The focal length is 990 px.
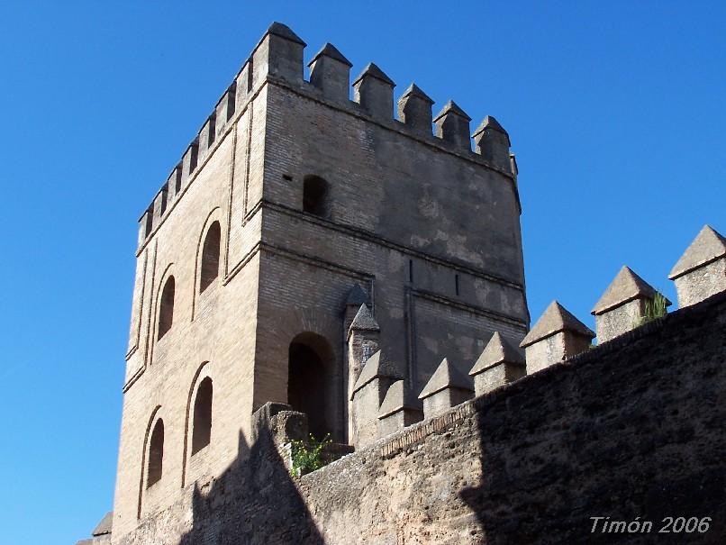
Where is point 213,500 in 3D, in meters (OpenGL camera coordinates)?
(-1.96, -2.98, -12.91)

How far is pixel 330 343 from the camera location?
43.9 feet

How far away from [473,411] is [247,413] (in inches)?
184

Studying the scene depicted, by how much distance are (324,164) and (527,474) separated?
797 cm

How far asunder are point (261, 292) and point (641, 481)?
714cm

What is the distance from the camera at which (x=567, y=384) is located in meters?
7.57

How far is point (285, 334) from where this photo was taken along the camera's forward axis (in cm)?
1300

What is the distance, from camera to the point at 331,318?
44.5 feet

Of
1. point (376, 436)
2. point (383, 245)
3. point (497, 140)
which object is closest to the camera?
point (376, 436)

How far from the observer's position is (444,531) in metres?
8.41

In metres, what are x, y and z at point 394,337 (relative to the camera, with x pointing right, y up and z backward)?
(0.46, -0.93, -14.08)

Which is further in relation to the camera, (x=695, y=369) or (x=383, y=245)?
(x=383, y=245)

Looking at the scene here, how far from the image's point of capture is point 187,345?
15164 mm

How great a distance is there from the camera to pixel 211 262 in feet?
51.0

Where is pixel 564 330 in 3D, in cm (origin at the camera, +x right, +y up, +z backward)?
(176, -50, -864)

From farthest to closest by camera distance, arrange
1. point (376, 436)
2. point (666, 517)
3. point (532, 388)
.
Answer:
point (376, 436)
point (532, 388)
point (666, 517)

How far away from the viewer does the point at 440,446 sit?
8.72 m

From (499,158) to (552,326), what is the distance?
28.8 feet

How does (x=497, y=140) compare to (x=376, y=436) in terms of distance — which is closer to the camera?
(x=376, y=436)

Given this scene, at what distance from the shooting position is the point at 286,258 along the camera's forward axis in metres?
13.5

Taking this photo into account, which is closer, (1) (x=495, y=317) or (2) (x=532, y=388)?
(2) (x=532, y=388)

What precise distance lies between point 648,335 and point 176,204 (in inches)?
464

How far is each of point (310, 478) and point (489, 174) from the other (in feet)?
25.7
